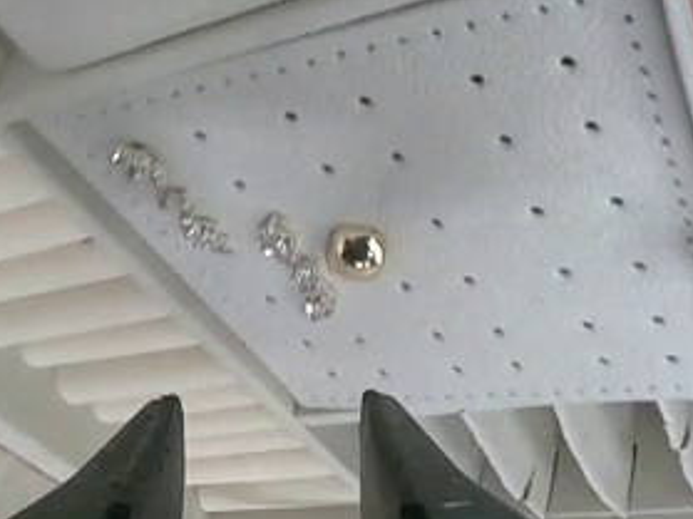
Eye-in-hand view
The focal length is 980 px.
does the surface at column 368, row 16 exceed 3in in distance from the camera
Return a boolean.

True

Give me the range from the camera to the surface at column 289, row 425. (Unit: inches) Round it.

It's 9in away.

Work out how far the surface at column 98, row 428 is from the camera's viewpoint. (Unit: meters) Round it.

About 0.25m.

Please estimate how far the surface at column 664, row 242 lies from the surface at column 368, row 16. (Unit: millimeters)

My estimate is 59mm.

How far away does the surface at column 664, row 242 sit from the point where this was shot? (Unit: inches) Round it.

It's 6in away.

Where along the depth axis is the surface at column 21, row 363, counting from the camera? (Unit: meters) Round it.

0.23m or so.

